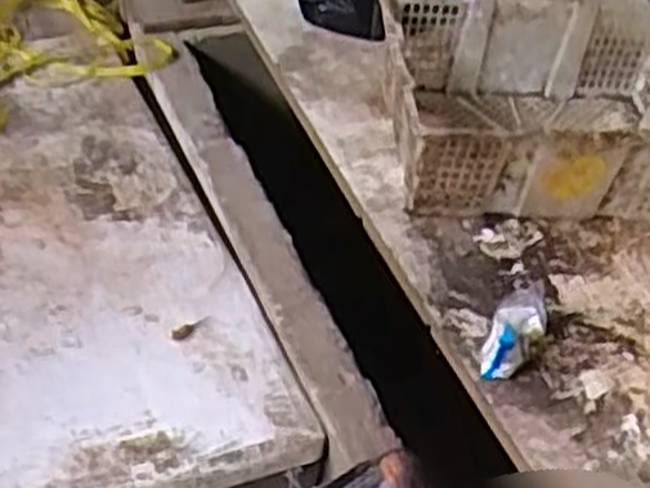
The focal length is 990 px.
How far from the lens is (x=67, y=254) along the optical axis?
1.25 meters

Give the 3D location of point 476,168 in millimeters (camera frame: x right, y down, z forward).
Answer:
(200, -99, 1315)

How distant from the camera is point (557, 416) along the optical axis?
113.2 centimetres

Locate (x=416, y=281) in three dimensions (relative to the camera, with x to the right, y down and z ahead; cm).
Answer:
(11.8, 4.9, 127.6)

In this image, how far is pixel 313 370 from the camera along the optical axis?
1.17 m

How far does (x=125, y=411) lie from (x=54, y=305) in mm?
184

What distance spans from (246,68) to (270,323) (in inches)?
25.28

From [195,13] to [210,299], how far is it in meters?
0.65

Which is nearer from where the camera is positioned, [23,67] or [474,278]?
[474,278]

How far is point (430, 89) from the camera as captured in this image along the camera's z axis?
5.146 feet

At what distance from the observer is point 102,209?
1.33 metres

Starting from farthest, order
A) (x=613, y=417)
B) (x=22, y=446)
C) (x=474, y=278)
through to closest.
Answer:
(x=474, y=278), (x=613, y=417), (x=22, y=446)

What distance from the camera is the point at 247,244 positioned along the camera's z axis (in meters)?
1.34

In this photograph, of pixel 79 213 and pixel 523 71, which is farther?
pixel 523 71

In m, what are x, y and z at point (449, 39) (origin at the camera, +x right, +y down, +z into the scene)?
(0.191, -0.311, 1.544)

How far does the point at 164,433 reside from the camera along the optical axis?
108.2 centimetres

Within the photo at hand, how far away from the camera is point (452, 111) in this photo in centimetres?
160.2

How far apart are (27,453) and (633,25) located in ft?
3.74

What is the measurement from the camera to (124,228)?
1311 mm

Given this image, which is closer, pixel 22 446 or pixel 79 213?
pixel 22 446

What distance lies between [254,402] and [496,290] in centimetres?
35.6

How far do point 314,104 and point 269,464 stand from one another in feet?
2.19

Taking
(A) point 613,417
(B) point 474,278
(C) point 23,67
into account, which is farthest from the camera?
(C) point 23,67
